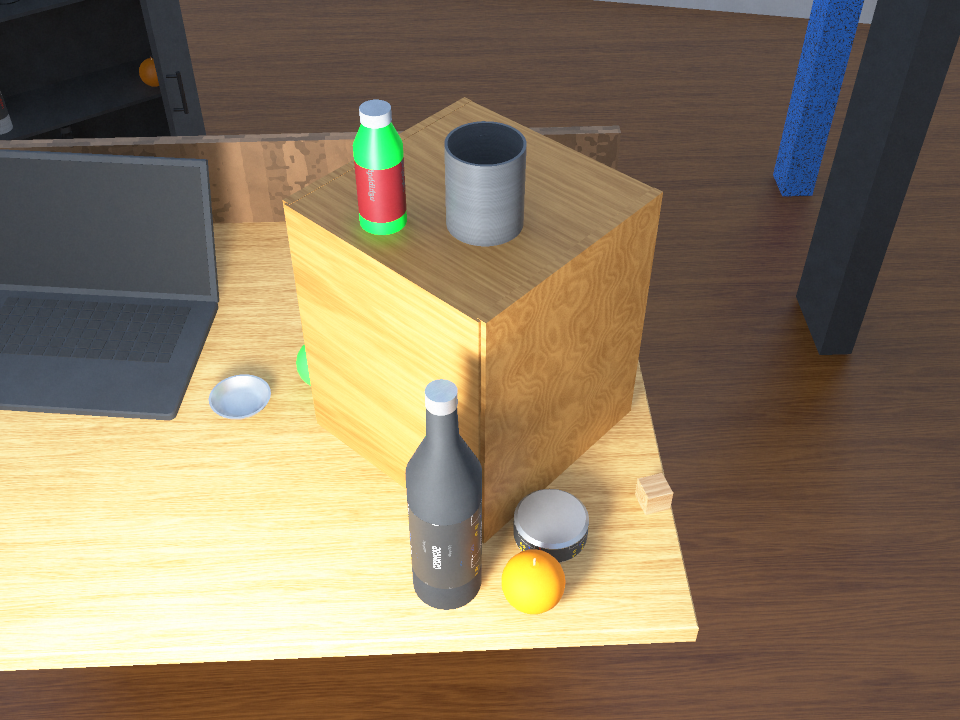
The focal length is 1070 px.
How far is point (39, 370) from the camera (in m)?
1.400
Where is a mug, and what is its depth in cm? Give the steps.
Location: (485, 189)
Edge pixels: (485, 121), (485, 245)
Apparent size = 245 - 121 = 124 px
Physical size: about 12.3 cm
Depth = focal length * physical size / apparent size = 1070 * 12.3 / 124 = 106.1 cm
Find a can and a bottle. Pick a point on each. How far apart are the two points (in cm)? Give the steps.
Can: at (551, 523), depth: about 119.5 cm
Bottle: at (444, 506), depth: about 102.9 cm
Offset across the image: about 12.2 cm
Depth offset = 119.5 - 102.9 = 16.6 cm
Distance = sqrt(offset across the image^2 + depth offset^2) = sqrt(12.2^2 + 16.6^2) = 20.6 cm
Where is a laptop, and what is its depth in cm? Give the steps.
Location: (103, 282)
Edge pixels: (109, 155), (109, 416)
Apparent size = 416 - 155 = 261 px
Physical size: about 35.3 cm
Depth = focal length * physical size / apparent size = 1070 * 35.3 / 261 = 144.7 cm
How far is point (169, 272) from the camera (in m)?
1.485
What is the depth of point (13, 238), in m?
1.481
